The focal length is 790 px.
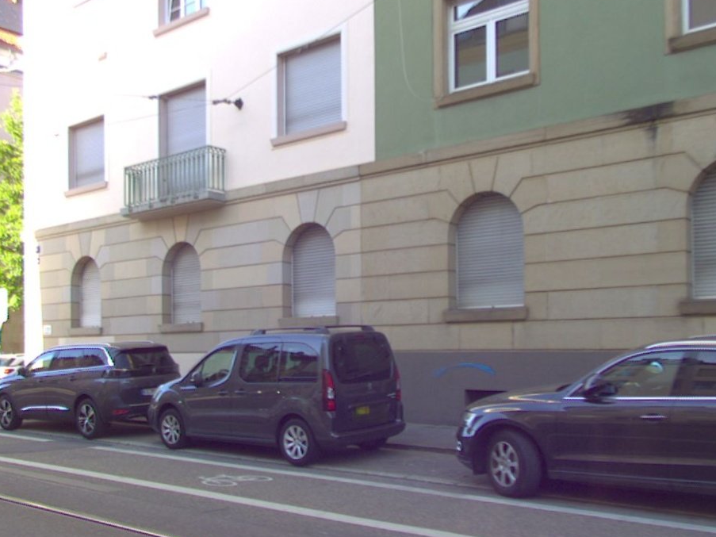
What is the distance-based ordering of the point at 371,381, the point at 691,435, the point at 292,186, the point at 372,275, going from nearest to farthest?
the point at 691,435 → the point at 371,381 → the point at 372,275 → the point at 292,186

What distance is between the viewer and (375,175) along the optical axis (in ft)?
48.6

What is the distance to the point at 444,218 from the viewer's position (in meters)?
13.8

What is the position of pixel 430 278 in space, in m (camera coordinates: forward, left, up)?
(13.92, -1.25, -0.19)

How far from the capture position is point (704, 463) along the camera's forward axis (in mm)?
7206

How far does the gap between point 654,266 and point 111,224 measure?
1333 cm

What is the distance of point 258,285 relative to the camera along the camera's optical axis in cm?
1653

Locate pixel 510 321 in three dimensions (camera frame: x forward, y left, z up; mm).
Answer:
(12955, -2459, -845)

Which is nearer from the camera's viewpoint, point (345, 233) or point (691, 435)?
point (691, 435)

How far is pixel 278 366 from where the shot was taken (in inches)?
420

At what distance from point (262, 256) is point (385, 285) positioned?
325 cm

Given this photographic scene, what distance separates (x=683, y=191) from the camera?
37.5 ft

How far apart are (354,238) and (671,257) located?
573 cm

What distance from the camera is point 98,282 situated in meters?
20.6

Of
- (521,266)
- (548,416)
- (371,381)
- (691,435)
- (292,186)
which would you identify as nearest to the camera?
(691,435)

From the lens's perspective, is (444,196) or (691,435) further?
(444,196)

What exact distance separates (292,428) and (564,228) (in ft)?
17.2

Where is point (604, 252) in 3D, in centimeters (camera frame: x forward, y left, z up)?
(1210, -367, 21)

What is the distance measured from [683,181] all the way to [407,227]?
183 inches

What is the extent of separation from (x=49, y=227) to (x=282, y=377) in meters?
13.5

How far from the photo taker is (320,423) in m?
10.2

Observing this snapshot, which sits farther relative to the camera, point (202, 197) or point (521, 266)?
point (202, 197)

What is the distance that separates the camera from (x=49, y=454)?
11.1m
